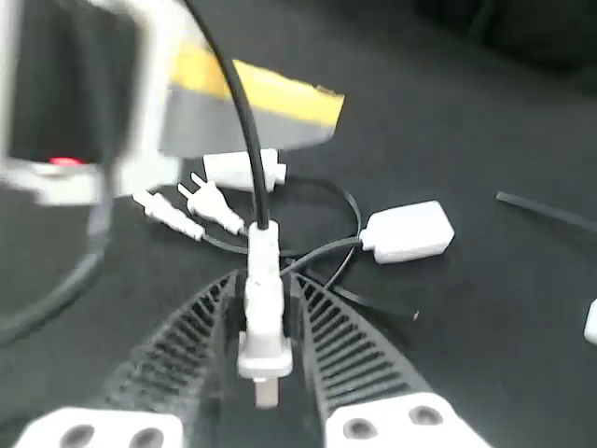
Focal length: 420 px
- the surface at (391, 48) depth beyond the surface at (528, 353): 5.5 inches
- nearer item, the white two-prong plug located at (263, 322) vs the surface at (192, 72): the white two-prong plug located at (263, 322)
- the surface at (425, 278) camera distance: 10.6 inches
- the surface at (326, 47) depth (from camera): 15.2 inches
